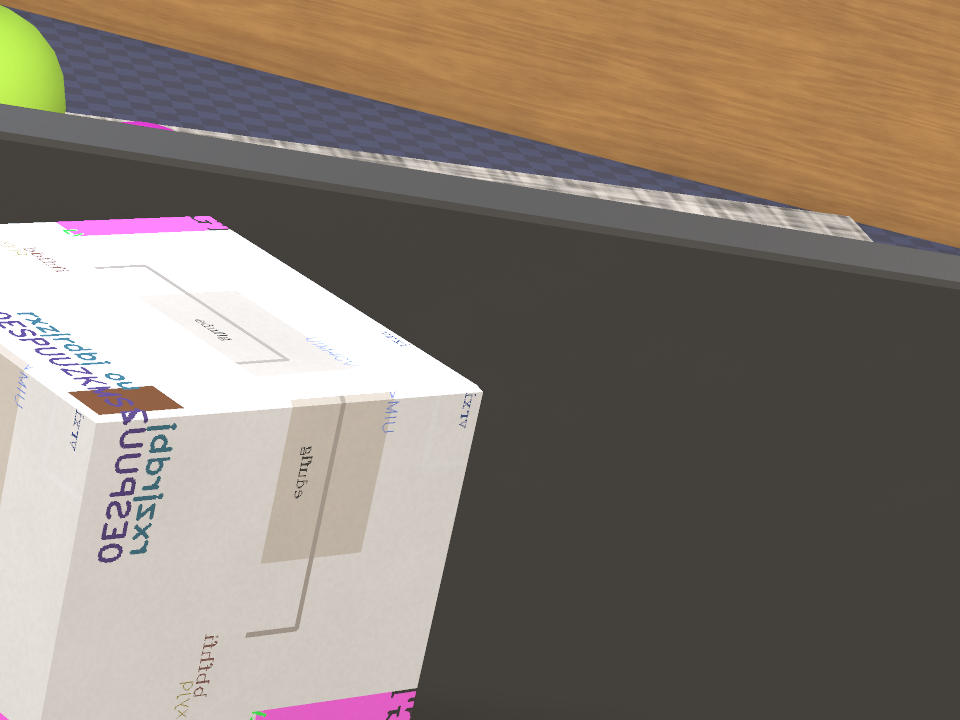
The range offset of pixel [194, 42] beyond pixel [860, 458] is 122.2 inches.
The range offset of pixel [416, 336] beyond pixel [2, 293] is 6.8 inches.
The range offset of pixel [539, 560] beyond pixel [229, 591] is 9.6 inches.
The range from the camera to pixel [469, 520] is 29.8 inches.
